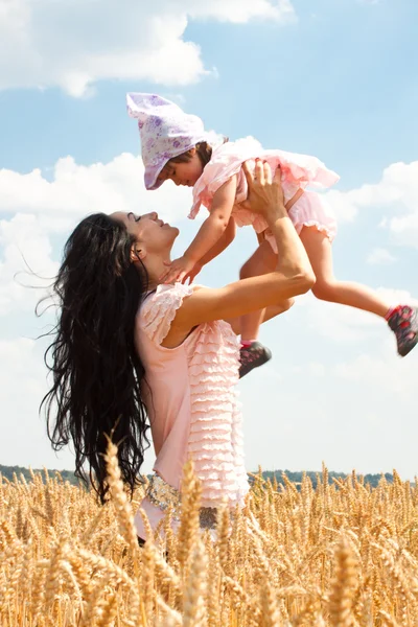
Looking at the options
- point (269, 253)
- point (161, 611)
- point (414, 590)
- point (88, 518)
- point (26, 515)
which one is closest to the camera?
point (414, 590)

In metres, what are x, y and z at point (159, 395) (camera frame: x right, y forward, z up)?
(-0.17, 2.79, -0.29)

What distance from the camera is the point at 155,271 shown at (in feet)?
9.95

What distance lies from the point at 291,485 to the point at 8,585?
2270 millimetres

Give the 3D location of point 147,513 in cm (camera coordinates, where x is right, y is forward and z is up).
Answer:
(-21, 268, -68)

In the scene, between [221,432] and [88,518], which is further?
[88,518]

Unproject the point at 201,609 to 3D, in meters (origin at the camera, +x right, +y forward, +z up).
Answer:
(-0.01, 0.81, -0.30)

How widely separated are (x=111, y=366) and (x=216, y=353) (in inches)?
14.7

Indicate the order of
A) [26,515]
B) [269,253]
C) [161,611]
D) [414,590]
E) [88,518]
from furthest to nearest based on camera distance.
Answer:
[269,253]
[88,518]
[26,515]
[161,611]
[414,590]

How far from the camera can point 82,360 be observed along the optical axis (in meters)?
2.91

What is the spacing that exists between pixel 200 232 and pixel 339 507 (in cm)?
157

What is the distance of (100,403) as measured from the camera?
114 inches

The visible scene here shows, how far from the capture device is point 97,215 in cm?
304

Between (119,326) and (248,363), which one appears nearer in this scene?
(119,326)

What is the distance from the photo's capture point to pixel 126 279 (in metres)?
2.88

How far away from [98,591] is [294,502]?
2.91 m

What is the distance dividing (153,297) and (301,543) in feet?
3.68

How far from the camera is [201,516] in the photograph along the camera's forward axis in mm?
2689

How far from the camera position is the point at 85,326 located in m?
2.86

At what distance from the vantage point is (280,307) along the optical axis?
418 centimetres

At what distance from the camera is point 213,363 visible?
276cm

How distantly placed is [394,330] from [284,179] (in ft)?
3.29

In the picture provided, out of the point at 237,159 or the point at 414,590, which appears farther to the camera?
the point at 237,159
